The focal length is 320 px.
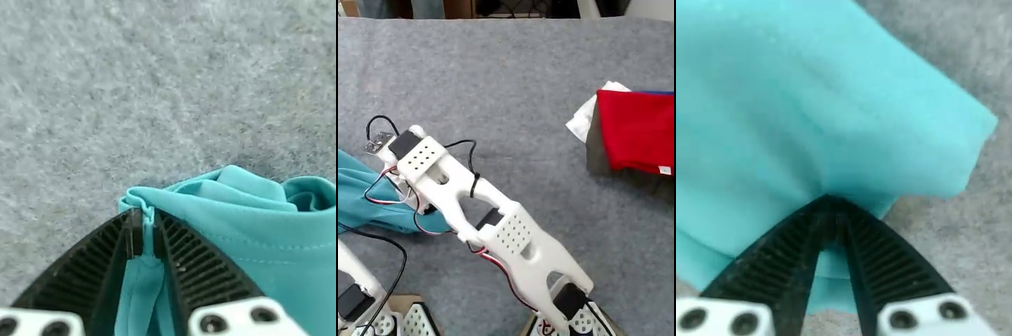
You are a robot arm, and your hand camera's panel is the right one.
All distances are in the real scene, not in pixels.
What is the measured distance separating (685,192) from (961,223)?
10.9 cm

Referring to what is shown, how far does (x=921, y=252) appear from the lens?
13.9 cm

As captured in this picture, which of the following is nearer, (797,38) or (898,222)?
(797,38)

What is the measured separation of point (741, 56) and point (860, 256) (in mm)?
68

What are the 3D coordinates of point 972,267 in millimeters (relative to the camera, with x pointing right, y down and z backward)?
(58, 45, -143)

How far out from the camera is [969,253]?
0.451 feet

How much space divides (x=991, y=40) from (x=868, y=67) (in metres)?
0.033

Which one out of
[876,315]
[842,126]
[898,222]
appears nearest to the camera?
[876,315]

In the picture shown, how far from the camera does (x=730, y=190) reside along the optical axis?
0.407ft

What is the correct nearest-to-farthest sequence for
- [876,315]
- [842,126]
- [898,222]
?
[876,315], [842,126], [898,222]

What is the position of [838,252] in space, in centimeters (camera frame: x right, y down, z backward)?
(-0.2, 3.3, -12.5)

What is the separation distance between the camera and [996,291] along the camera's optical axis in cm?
15.3

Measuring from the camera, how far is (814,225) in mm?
109

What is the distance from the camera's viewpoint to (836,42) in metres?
0.086

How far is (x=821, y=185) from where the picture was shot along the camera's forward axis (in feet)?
0.390

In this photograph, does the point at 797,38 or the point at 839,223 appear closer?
the point at 797,38

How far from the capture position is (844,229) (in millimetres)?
116

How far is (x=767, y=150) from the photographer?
0.369ft

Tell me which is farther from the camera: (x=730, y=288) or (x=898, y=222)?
(x=898, y=222)

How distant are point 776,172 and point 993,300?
0.125m

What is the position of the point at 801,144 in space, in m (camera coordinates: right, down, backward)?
(-0.014, -0.008, -0.109)

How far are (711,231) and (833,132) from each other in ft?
0.231

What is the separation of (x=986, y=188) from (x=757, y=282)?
0.271 feet
